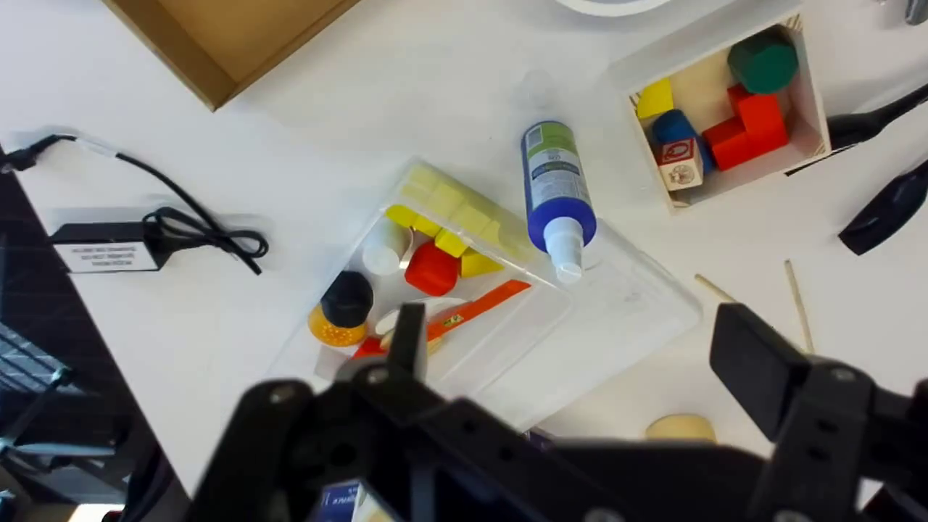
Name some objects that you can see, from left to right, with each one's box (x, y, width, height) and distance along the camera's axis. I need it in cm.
- brown cardboard box: [104, 0, 256, 110], 46.0 cm
- clear plastic container: [268, 162, 432, 261], 66.9 cm
- yellow block: [386, 205, 32, 23], 52.0 cm
- yellow block: [412, 215, 30, 22], 53.0 cm
- yellow block: [426, 183, 39, 36], 48.8 cm
- yellow block: [435, 229, 33, 28], 53.1 cm
- yellow block: [450, 203, 41, 34], 48.2 cm
- yellow block: [460, 249, 44, 29], 55.2 cm
- blue glue bottle: [521, 71, 76, 212], 38.1 cm
- white cardboard box: [611, 0, 221, 212], 39.4 cm
- yellow block: [637, 78, 37, 42], 44.1 cm
- wooden letter block: [658, 138, 45, 53], 44.6 cm
- red block: [703, 117, 52, 53], 46.6 cm
- green block: [728, 28, 70, 66], 41.4 cm
- red block: [728, 84, 61, 73], 44.9 cm
- black plastic utensil: [786, 85, 142, 91], 45.5 cm
- black plastic utensil: [839, 161, 89, 94], 51.4 cm

